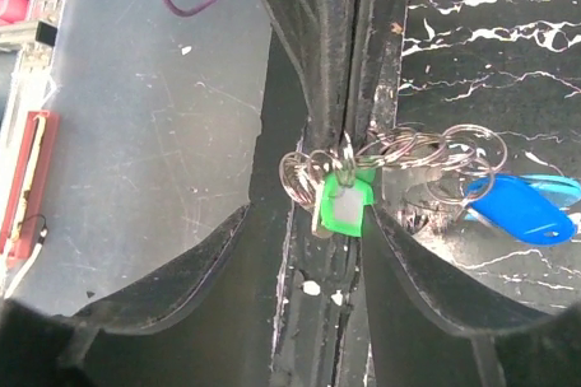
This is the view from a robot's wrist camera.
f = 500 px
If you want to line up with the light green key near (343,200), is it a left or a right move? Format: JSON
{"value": "right"}
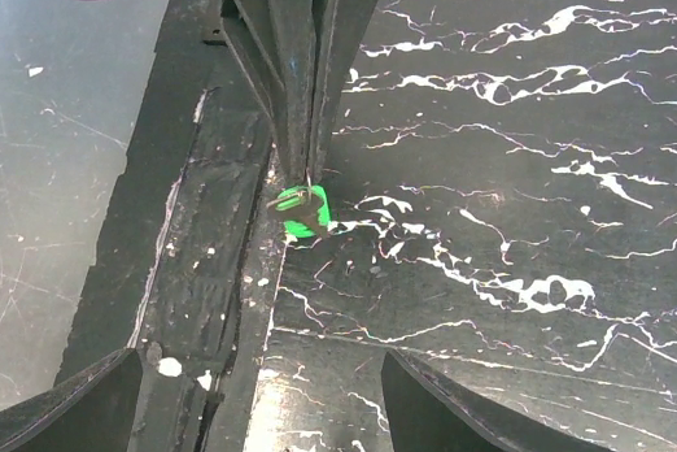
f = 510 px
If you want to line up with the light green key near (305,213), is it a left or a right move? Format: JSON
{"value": "right"}
